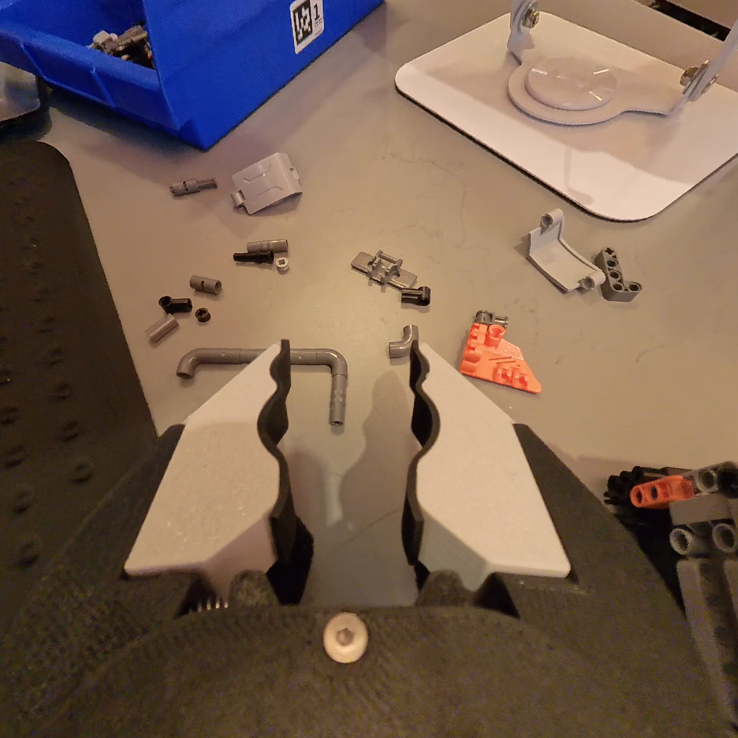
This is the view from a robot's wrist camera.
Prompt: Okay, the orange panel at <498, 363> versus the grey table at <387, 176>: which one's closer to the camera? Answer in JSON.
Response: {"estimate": "orange panel"}

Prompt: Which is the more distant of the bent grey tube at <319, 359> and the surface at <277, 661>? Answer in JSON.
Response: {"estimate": "bent grey tube at <319, 359>"}

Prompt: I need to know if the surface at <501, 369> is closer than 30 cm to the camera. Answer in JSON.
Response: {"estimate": true}

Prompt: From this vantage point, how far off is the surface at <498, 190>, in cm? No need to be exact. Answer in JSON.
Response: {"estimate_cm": 25}

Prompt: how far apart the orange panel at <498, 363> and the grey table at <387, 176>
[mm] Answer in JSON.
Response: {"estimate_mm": 156}

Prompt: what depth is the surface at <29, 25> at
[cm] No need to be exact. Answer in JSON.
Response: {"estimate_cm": 30}

